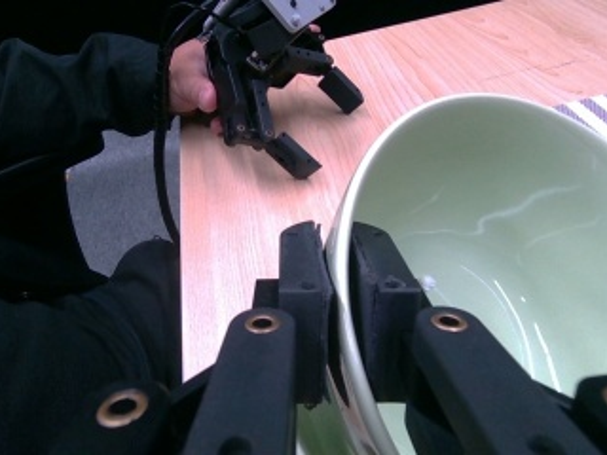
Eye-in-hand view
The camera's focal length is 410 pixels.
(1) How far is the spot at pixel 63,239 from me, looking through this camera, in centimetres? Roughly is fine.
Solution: ~46 centimetres
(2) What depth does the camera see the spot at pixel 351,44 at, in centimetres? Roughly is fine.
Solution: ~47 centimetres
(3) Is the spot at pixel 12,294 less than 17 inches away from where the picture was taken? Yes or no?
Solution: yes
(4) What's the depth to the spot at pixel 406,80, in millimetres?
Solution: ~406 millimetres
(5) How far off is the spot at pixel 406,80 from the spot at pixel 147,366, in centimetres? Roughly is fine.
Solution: ~34 centimetres
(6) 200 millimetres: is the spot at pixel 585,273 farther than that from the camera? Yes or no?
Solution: no
